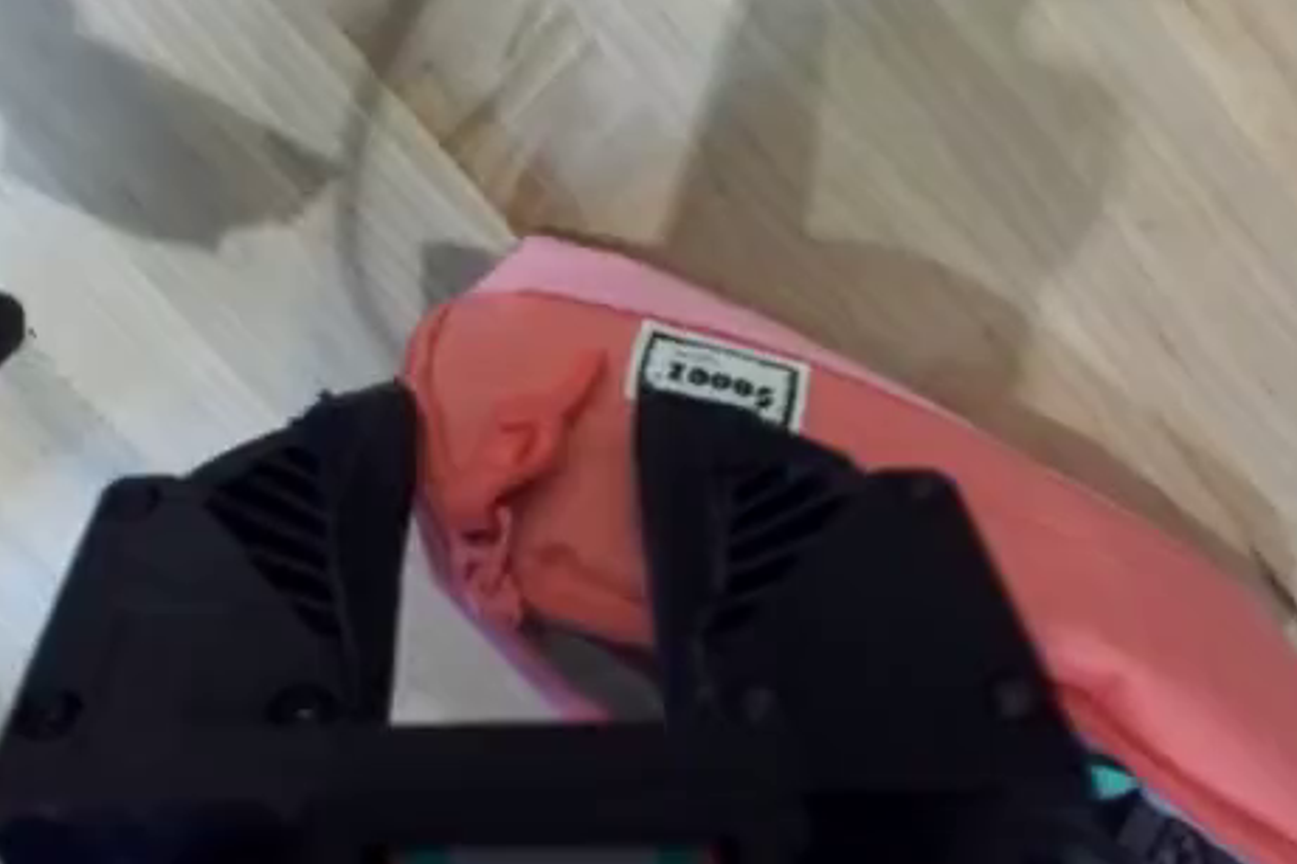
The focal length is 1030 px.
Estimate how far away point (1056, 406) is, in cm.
24.4
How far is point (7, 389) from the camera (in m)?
0.314
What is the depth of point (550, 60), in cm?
24.0
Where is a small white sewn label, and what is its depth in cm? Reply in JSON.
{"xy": [690, 364], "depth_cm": 22.5}
